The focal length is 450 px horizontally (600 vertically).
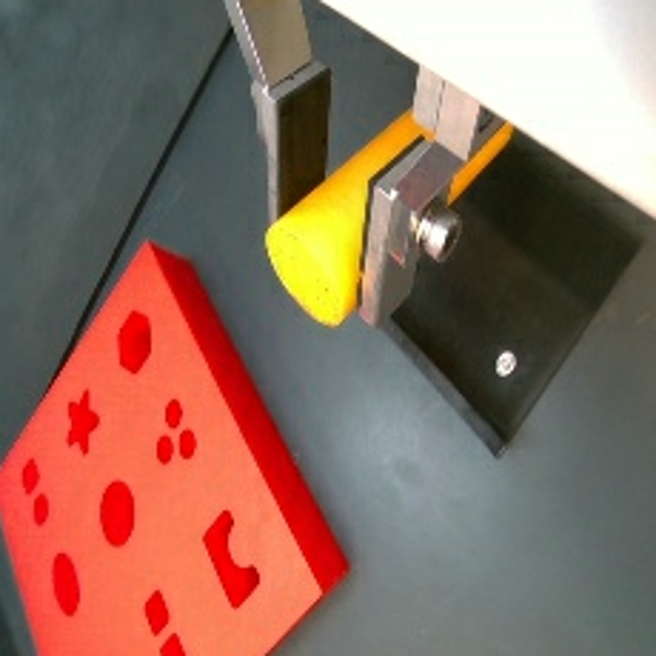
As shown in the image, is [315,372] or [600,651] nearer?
[600,651]

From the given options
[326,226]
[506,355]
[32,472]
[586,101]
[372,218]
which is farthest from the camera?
[32,472]

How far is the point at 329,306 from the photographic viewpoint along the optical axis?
150 mm

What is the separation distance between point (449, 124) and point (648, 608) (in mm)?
242

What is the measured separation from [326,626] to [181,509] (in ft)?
0.38

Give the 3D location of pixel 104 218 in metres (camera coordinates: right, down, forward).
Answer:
(-0.203, -0.075, 0.396)

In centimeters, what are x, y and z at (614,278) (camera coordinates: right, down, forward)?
(15.0, -1.9, 23.9)

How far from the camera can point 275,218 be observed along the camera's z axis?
15.8cm

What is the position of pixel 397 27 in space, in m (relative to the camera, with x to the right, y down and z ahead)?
(0.012, -0.040, 0.079)

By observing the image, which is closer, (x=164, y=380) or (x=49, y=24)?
(x=164, y=380)

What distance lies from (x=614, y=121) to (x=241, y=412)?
0.27 metres

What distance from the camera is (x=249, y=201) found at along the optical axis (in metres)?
0.36

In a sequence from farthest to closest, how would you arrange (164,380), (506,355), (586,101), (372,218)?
(164,380)
(506,355)
(372,218)
(586,101)

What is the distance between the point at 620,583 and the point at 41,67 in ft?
1.57

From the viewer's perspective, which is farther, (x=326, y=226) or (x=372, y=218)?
(x=326, y=226)

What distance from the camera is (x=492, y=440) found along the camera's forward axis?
0.687 ft

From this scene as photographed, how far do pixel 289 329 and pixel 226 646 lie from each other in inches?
6.52

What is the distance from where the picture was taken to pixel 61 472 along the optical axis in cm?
34.6

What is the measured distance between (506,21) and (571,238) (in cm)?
21.1

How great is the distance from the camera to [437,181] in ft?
0.38

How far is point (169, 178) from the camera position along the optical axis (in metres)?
0.40

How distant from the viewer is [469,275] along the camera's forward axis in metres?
0.28

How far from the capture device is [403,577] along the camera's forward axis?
0.937 ft
